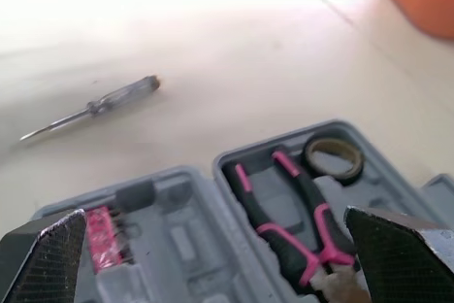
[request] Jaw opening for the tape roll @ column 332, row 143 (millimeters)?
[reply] Probably around 44 millimeters.
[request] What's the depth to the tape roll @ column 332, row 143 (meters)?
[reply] About 0.288 meters from the camera.
